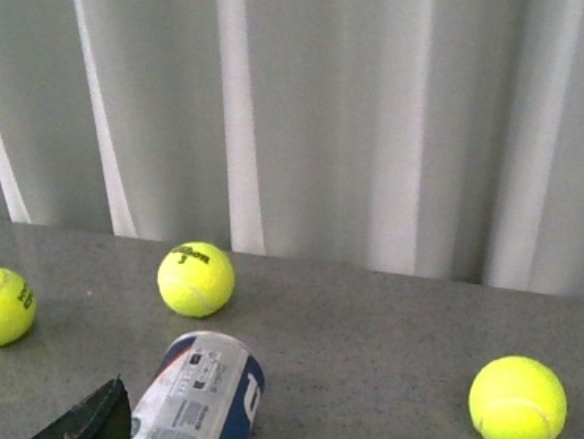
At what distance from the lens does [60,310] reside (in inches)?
24.28

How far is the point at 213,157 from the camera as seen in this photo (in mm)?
700

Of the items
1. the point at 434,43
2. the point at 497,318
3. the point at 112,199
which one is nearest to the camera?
the point at 434,43

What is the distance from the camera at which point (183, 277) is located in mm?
567

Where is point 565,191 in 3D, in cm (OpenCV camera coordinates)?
(25.9, -2.6, 58.2)

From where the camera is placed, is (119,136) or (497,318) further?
(119,136)

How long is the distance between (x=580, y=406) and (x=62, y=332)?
456 millimetres

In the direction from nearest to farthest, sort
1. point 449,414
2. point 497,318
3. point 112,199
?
point 449,414 → point 497,318 → point 112,199

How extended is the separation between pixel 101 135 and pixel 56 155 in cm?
9.9

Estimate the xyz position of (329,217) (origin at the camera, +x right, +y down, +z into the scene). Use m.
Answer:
(0.042, -0.002, 0.698)

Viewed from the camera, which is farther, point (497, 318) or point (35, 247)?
point (35, 247)

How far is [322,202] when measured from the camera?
68.9 centimetres

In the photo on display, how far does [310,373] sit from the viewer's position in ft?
1.73

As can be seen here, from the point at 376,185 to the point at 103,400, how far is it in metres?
0.57

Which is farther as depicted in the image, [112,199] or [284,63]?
[112,199]

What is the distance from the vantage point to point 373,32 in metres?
0.58

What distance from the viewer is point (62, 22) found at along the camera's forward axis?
652mm

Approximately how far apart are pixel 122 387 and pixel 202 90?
23.38 inches

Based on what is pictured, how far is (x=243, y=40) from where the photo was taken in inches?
22.81

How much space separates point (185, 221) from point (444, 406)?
392mm

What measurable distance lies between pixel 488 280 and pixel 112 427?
2.028ft

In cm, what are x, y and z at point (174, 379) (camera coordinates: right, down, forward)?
(-7.7, 10.5, 41.2)

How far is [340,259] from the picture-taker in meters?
0.72
